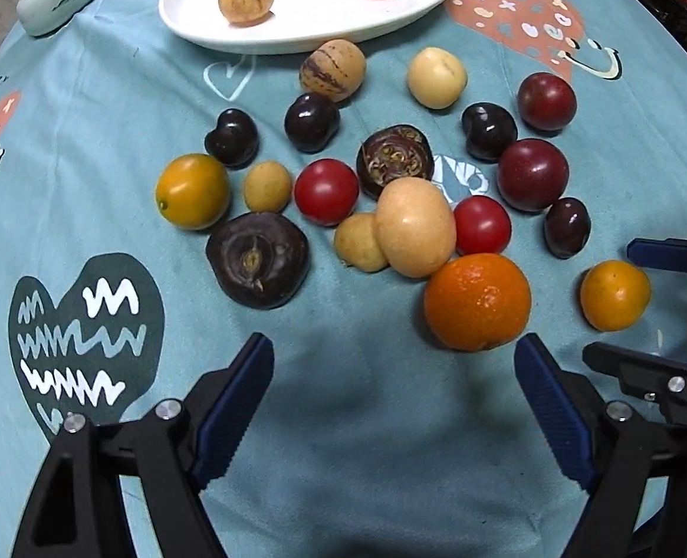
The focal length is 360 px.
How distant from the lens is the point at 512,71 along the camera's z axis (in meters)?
0.210

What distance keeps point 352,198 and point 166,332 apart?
11.7cm

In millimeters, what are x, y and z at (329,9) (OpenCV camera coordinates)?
(-18, -208, 226)

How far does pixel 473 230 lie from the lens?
15.6 cm

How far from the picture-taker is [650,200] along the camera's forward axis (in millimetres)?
180

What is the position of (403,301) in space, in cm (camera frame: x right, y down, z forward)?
(2.8, 1.1, 17.0)

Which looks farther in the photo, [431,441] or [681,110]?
[681,110]

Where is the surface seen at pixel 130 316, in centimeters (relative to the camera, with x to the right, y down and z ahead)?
(-11.5, 2.3, 16.9)

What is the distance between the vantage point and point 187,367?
16.3 centimetres

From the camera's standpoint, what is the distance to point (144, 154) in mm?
199

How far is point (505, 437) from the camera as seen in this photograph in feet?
0.485

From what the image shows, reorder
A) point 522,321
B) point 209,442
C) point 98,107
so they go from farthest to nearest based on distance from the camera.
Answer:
point 98,107, point 522,321, point 209,442

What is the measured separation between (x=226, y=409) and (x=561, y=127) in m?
0.231

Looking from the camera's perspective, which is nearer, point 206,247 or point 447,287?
point 447,287

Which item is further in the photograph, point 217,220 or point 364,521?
point 217,220

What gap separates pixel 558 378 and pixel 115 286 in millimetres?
207

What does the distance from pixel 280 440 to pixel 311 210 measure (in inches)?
4.27

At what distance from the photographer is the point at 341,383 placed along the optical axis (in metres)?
0.160

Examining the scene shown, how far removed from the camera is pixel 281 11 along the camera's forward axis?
0.227 m

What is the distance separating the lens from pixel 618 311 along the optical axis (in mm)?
137

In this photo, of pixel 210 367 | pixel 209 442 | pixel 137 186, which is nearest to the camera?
pixel 209 442

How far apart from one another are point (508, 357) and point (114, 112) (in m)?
0.302

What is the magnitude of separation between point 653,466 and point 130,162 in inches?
10.98
